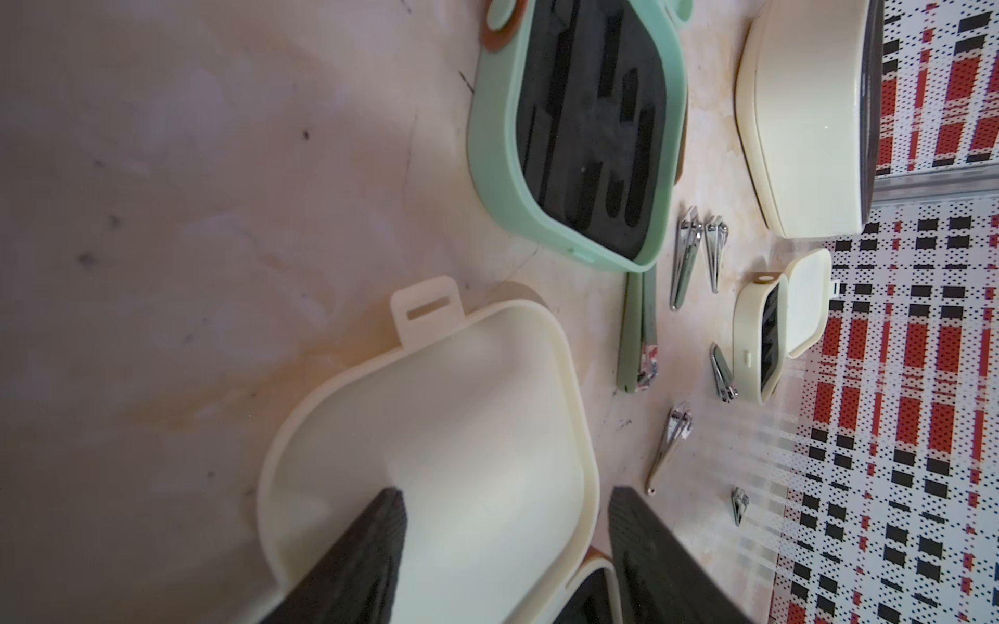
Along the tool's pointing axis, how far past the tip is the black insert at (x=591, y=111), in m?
0.091
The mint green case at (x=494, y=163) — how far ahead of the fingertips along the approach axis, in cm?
4.8
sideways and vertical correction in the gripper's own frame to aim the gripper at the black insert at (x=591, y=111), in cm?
3.5 right, then 9.1 up
